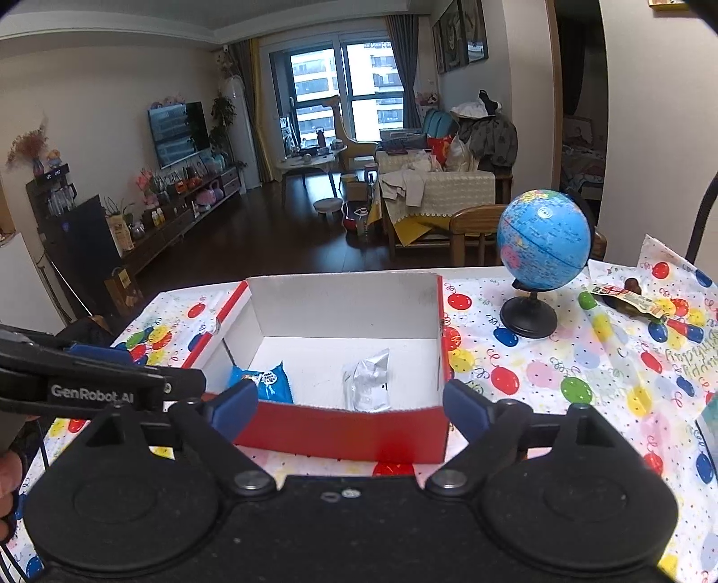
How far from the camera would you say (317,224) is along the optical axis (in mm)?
2960

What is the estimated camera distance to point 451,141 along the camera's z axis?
2075 millimetres

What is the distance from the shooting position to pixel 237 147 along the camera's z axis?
160.87 inches

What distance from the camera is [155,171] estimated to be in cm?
284.1

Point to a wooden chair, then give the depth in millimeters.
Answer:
(476, 219), 824 millimeters

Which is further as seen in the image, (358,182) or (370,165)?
(370,165)

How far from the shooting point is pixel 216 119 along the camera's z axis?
12.126ft

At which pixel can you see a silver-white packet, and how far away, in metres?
(368, 381), 0.385 metres

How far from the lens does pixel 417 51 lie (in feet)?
11.351

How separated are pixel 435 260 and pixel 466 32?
1986 mm

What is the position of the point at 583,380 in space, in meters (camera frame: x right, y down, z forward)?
(0.304, 0.100, 0.358)

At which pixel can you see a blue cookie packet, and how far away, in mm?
[265,381], 396 mm

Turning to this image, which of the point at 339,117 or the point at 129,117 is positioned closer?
the point at 129,117

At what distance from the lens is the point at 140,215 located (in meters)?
2.615

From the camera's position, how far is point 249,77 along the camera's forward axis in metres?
3.714

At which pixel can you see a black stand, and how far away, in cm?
(529,317), 45.8 cm

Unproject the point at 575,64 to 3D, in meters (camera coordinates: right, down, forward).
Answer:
(3.178, -3.447, 3.012)

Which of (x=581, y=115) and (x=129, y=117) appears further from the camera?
(x=581, y=115)

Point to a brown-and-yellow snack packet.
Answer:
(628, 298)

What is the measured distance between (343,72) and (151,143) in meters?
2.788

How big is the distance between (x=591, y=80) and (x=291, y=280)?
17.351 feet

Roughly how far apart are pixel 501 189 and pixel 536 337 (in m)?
1.707
